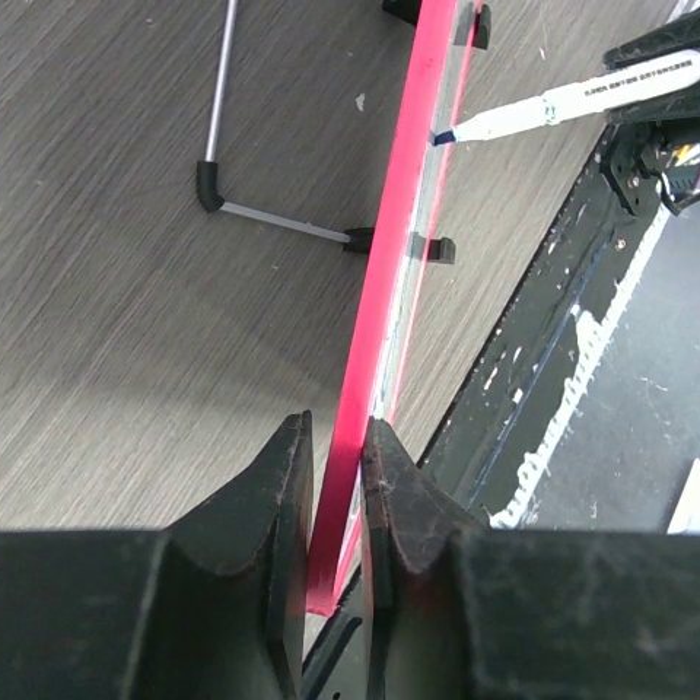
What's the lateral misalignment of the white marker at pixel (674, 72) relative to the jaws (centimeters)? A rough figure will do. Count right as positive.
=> 10
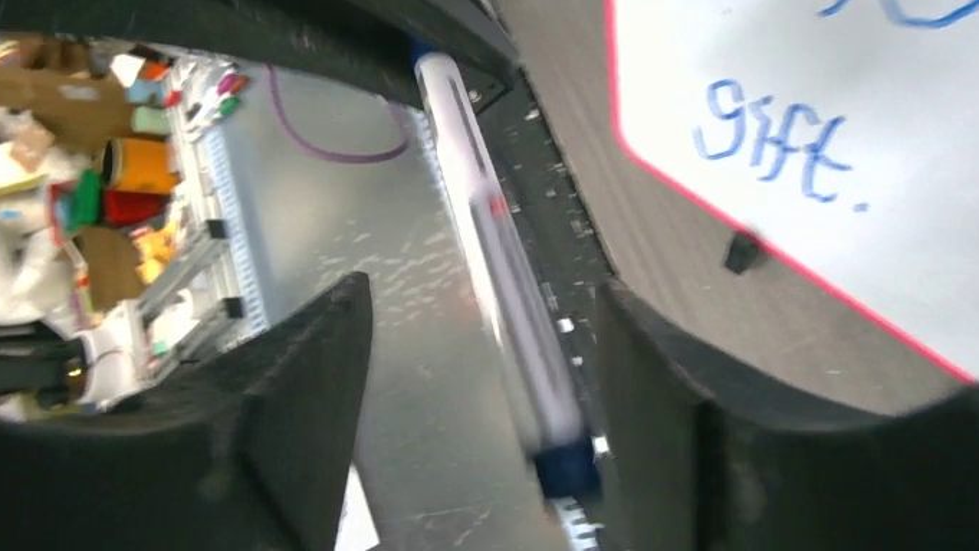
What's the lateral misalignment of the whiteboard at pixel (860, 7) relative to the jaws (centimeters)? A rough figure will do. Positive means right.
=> 15
